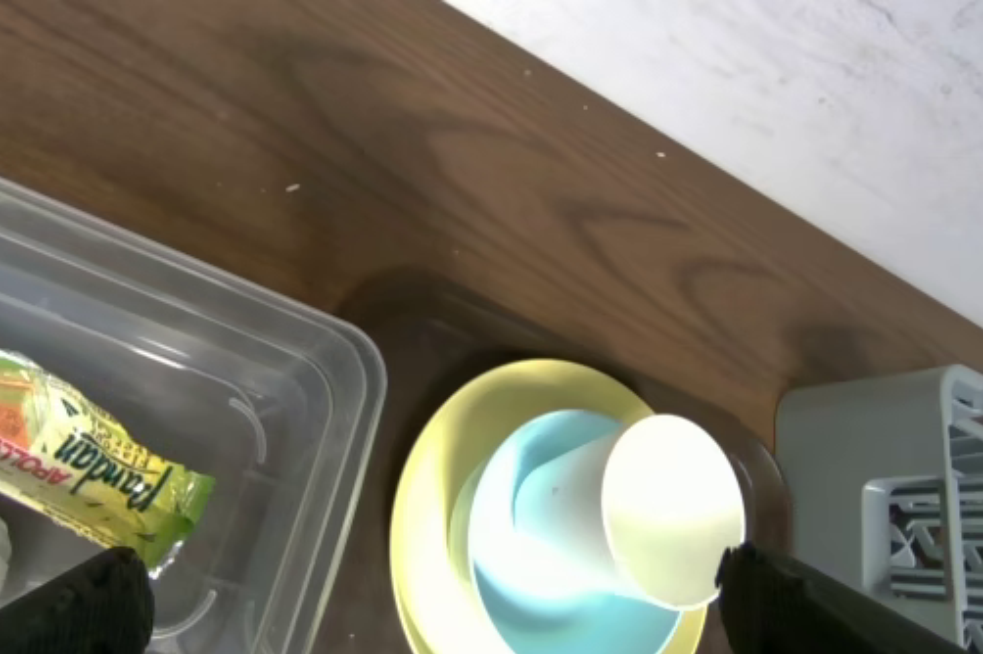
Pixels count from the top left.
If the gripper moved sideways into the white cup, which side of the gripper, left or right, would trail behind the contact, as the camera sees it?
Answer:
left
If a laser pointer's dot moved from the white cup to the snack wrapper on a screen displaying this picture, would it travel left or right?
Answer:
left
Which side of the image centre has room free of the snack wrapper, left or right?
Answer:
right
